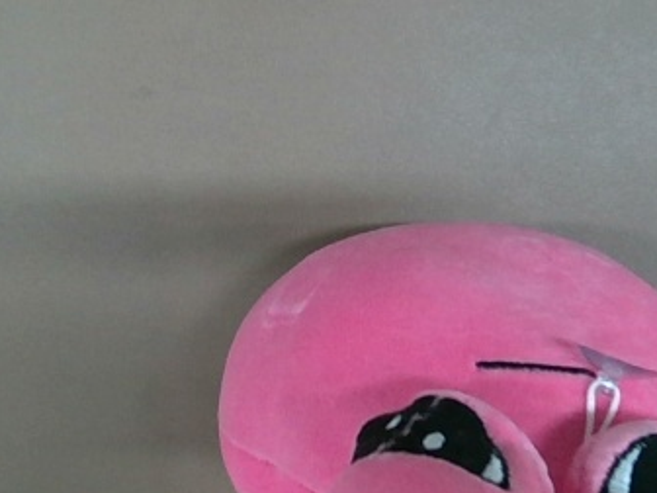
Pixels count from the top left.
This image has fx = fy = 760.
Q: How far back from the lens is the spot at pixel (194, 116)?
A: 333 millimeters.
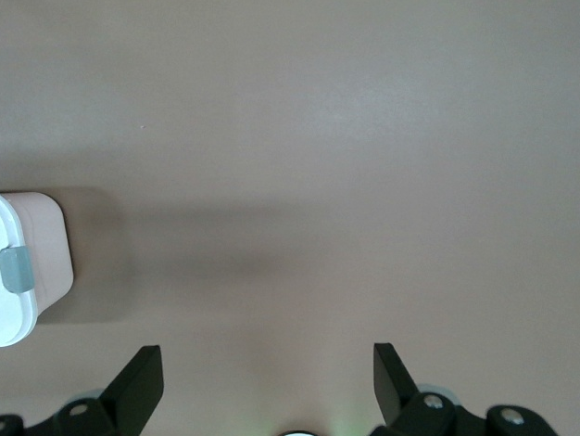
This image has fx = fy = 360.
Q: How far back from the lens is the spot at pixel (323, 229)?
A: 624 millimeters.
